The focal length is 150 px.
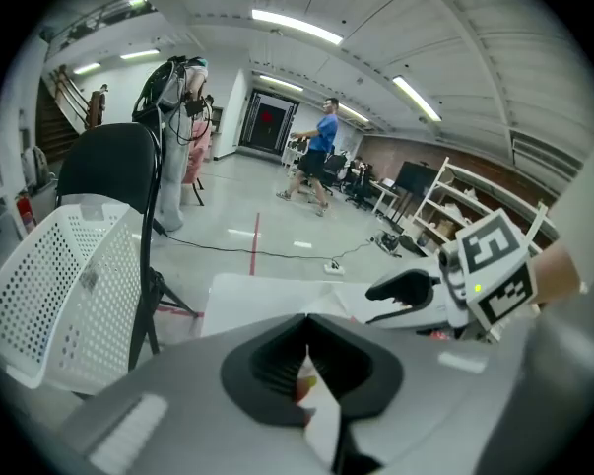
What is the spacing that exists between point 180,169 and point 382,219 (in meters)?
4.16

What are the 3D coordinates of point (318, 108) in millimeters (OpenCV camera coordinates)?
(704, -4499, 4227)

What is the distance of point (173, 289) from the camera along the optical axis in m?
0.68

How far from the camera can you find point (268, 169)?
392.6cm

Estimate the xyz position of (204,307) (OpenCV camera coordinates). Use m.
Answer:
(-0.493, 0.370, 0.677)

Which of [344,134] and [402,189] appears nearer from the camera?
[402,189]

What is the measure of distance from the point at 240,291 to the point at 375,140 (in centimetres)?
654.9

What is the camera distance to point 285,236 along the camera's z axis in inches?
58.45

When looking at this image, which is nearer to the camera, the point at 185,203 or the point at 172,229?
the point at 172,229

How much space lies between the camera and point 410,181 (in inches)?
116.53

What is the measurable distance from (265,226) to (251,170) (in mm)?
2381

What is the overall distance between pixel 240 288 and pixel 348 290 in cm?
36.4

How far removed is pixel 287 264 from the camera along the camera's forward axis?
45.51 inches

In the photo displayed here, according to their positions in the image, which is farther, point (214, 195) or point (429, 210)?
point (429, 210)

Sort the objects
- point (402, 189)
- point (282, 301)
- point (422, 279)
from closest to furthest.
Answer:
point (422, 279) → point (282, 301) → point (402, 189)

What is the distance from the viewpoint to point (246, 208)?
1704 mm

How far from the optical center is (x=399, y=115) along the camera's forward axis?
2888 millimetres

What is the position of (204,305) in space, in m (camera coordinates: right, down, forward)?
(-0.498, 0.363, 0.686)

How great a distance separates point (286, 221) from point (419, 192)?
126.15 inches

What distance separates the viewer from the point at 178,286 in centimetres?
70.9

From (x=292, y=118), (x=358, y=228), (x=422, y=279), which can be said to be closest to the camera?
(x=422, y=279)

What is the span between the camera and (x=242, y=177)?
2.63 meters

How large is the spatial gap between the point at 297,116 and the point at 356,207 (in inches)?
152.26
